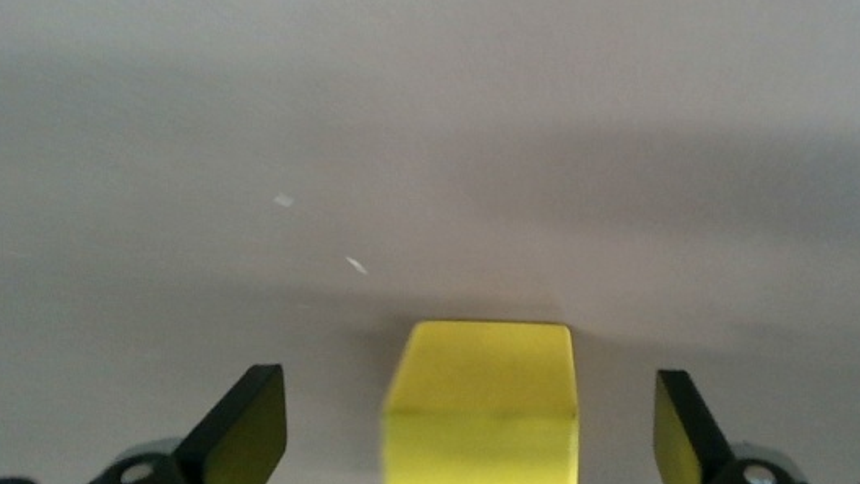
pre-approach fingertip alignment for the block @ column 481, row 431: 2 millimeters to the right and 4 millimeters down.
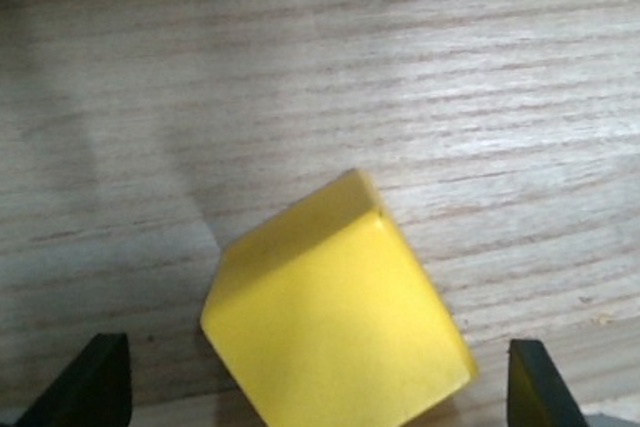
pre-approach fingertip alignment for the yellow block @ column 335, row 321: 3 millimeters to the right and 16 millimeters up.
